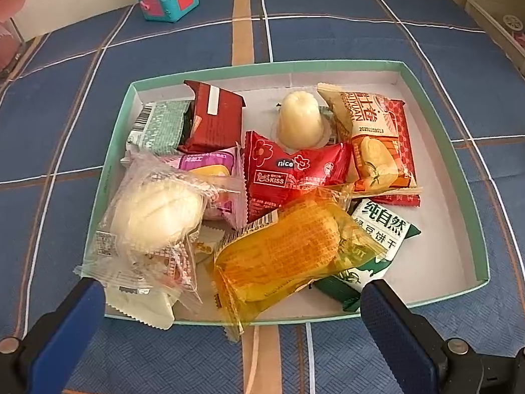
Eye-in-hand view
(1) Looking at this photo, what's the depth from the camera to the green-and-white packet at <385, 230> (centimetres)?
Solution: 18.3 centimetres.
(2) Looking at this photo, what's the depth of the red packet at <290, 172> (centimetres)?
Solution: 19.2 centimetres.
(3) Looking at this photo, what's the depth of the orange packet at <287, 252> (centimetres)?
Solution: 15.5 centimetres.
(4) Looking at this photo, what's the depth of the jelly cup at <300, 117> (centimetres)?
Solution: 20.7 centimetres.
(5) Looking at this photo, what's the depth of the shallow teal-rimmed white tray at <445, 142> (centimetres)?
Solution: 21.0 centimetres.
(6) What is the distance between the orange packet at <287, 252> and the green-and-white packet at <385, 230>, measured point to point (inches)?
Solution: 3.1 inches.
